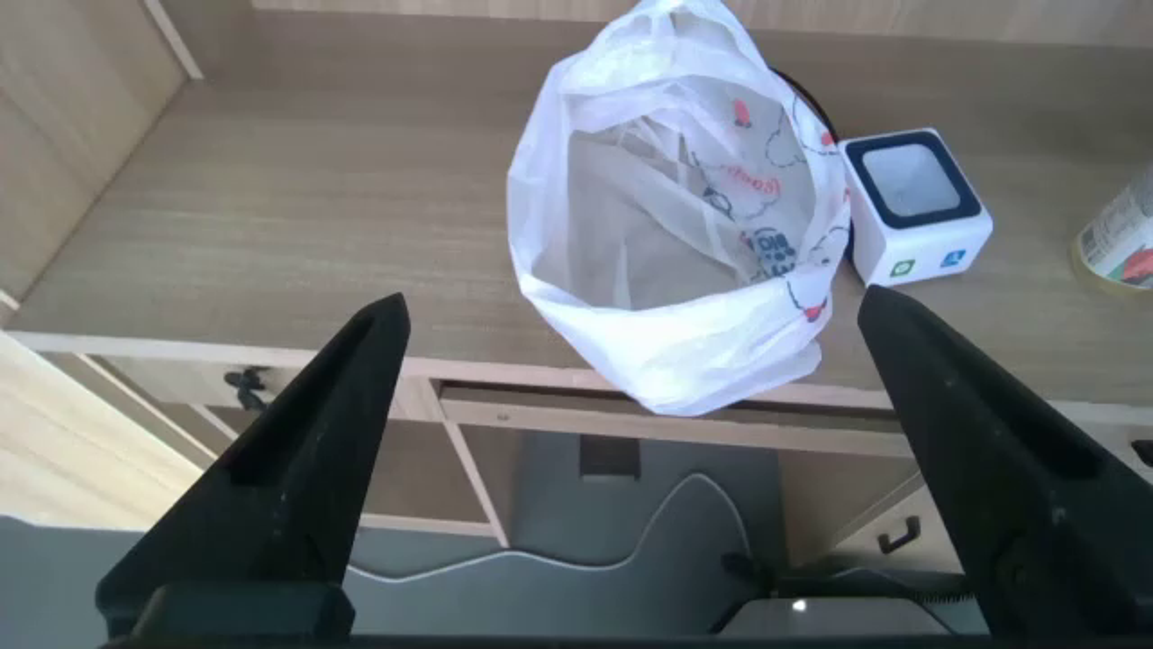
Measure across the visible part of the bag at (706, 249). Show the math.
Actual size ≈ 29.4 cm
Endpoints: (554, 66), (809, 372)
Apparent size = √((809 - 554)² + (372 - 66)²) = 398 px
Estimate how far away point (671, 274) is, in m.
0.456
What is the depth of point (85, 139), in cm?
49.4
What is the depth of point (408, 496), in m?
0.936
